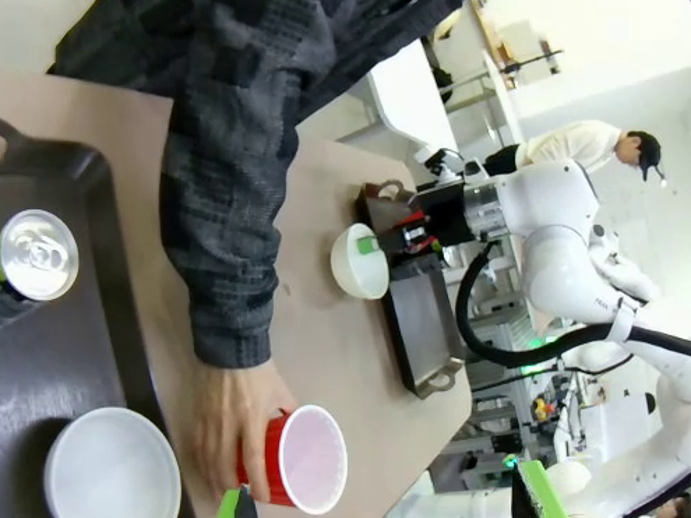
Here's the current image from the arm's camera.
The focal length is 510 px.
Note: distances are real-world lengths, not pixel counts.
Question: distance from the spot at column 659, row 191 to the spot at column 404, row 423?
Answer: 4.358 m

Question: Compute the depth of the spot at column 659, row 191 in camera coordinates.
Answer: 4.031 m

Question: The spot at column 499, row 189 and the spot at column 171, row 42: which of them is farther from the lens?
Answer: the spot at column 499, row 189

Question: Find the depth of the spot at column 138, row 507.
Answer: 0.344 m

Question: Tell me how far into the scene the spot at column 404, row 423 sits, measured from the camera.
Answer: 0.813 m

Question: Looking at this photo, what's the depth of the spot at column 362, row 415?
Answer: 0.709 m

